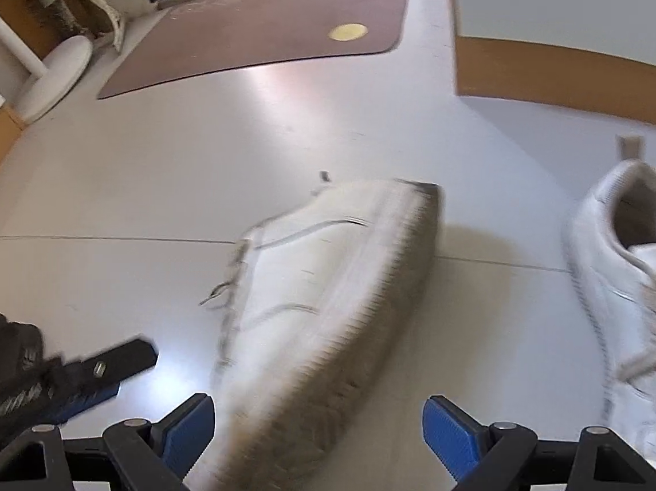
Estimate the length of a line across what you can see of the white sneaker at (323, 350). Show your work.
Physical span ≈ 11.3 cm
Edge pixels: (226, 316), (377, 369)
Apparent span = √((377 - 226)² + (369 - 316)²) = 160 px
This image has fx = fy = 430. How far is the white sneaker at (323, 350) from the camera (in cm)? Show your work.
Distance = focal length · physical span / apparent span = 430 · 11.3 / 160 = 30.4 cm
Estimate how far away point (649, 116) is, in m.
0.35
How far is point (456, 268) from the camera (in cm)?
35.6
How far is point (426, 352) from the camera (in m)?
0.33
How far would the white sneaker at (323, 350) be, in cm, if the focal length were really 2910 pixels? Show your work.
Distance = focal length · physical span / apparent span = 2910 · 11.3 / 160 = 205.5 cm
